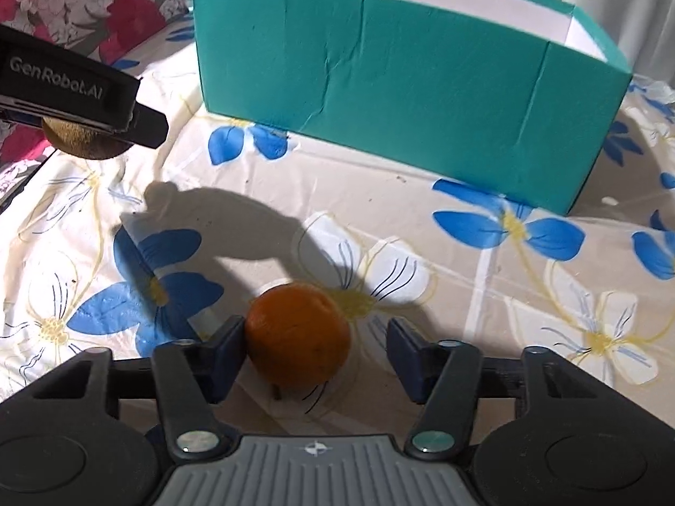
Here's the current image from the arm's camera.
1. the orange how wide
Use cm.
3.4 centimetres.
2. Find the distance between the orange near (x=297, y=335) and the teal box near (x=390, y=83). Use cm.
16.8 centimetres.
